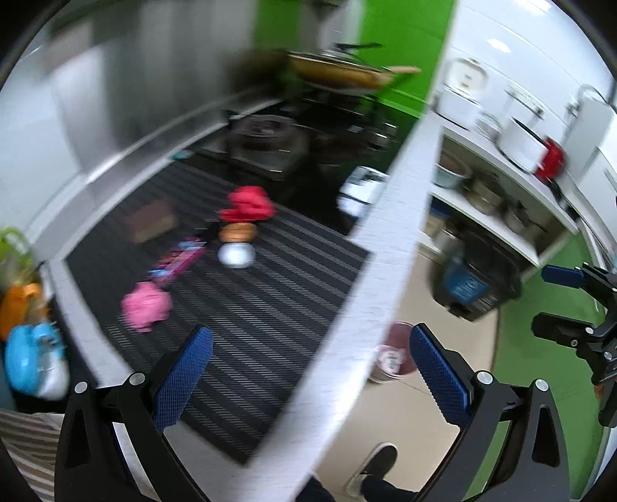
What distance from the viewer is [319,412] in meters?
0.198

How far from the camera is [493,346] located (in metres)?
1.034

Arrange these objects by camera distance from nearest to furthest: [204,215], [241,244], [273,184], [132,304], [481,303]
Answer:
[132,304] < [241,244] < [204,215] < [273,184] < [481,303]

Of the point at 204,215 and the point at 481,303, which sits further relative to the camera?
the point at 481,303

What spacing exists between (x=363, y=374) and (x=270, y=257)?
0.574 ft

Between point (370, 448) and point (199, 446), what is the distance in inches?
35.94

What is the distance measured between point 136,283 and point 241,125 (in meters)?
0.358

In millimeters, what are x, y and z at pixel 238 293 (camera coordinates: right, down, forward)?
(-83, 36, 261)

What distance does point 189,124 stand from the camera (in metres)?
0.432

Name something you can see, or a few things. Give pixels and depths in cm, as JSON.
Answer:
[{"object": "pink wad", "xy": [147, 306], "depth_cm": 20.3}, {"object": "white ball", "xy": [236, 255], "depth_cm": 27.6}]

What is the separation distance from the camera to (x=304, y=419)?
19.2cm

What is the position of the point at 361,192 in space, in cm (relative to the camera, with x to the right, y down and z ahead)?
(8.3, -11.5, 37.6)

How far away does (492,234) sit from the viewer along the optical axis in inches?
40.57

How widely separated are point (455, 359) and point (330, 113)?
27.03 inches

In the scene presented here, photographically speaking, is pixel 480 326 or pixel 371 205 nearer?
pixel 371 205

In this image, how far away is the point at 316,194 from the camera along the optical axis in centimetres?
36.2

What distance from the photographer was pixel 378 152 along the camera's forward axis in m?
0.472

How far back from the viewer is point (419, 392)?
89.8cm
